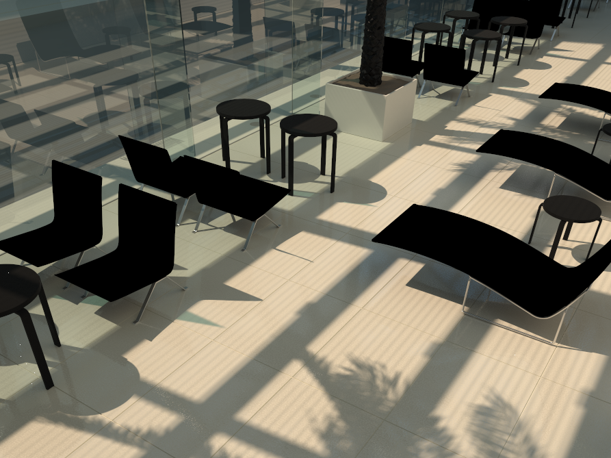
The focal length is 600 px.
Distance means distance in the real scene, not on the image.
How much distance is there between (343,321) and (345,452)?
151cm

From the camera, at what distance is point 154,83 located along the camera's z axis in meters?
7.41

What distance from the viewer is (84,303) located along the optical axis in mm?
5434

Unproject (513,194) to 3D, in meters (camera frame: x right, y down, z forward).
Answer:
(2.58, -0.41, 7.62)

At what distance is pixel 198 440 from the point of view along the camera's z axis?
13.2ft

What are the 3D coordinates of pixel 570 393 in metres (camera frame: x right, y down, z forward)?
(2.06, 1.26, 4.50)

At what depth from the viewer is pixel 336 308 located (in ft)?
17.8

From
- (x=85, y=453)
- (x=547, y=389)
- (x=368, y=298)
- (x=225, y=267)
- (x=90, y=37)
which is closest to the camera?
(x=85, y=453)

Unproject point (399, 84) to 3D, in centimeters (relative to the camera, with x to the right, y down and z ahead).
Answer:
(139, -207, 934)

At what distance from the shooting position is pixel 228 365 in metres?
4.72

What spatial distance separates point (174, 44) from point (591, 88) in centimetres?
655

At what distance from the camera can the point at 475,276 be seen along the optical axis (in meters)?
5.19

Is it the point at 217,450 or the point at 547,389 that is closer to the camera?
the point at 217,450

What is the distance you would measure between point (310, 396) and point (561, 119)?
7.55 meters

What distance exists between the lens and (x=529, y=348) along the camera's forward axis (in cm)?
498

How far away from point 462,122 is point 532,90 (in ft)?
7.90

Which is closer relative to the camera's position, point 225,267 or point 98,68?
point 225,267

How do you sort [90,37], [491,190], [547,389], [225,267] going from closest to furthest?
[547,389], [225,267], [90,37], [491,190]

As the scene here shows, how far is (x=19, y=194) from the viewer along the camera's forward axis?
6186 millimetres

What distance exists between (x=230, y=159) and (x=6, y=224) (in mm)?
3154

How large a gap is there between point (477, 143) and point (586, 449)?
5804mm

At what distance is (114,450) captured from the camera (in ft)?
12.9

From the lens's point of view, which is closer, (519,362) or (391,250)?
(519,362)
